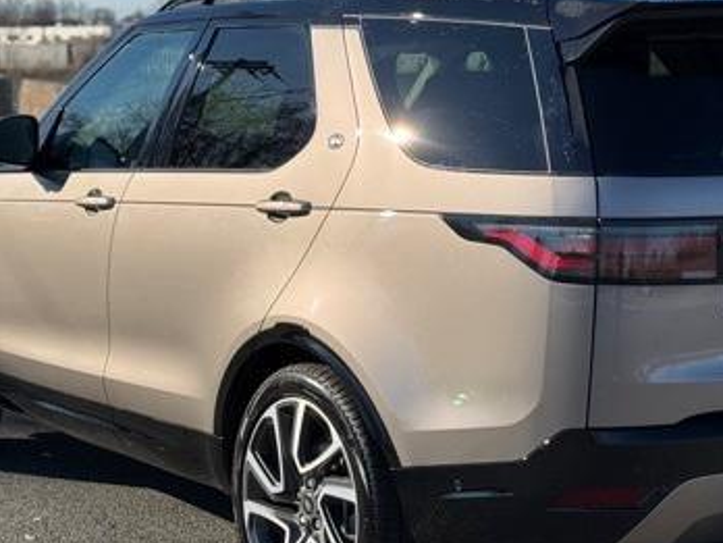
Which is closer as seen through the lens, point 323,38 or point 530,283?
point 530,283

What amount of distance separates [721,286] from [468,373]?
0.66 m

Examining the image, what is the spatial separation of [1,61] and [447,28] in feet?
251

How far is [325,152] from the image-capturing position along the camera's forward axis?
13.6 ft

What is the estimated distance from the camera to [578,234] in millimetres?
3504

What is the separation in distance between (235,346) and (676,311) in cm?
139

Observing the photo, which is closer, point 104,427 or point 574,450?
point 574,450

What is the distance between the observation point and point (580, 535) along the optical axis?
3.64 meters

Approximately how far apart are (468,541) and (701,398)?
2.29 ft

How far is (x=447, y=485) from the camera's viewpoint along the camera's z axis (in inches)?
147

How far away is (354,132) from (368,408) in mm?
771

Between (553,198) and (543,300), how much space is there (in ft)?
0.81

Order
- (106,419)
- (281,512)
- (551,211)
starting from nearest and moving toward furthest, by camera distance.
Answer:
(551,211) < (281,512) < (106,419)

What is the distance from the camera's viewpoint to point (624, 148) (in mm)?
3593

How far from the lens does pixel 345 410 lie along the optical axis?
3925 mm

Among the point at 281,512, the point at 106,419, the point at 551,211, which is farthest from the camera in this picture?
the point at 106,419

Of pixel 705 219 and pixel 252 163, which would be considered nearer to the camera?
pixel 705 219

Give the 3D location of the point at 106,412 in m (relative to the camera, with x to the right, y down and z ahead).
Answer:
(-0.86, 0.48, 5.05)

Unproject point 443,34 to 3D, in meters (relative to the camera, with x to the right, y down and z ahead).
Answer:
(0.22, -0.65, 4.01)

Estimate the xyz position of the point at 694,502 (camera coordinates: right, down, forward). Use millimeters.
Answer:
(822, 569, 3614)

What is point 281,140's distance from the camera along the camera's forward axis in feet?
14.3

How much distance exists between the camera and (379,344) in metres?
3.83

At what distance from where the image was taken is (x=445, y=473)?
3.73 metres
